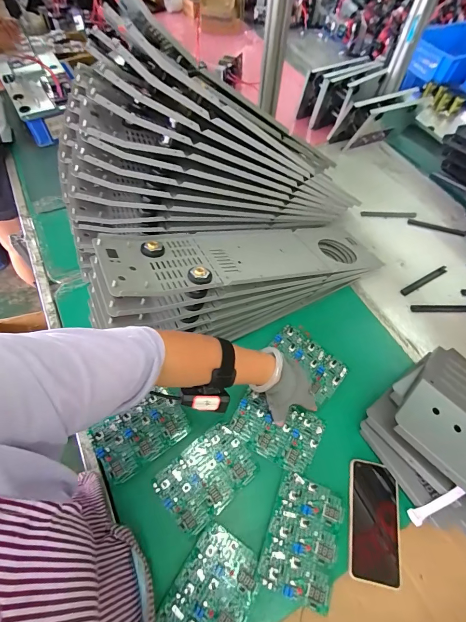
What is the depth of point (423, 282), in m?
0.738
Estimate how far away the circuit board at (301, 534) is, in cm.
46.2
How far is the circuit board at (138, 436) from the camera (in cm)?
52.9
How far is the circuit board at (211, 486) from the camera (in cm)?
50.1
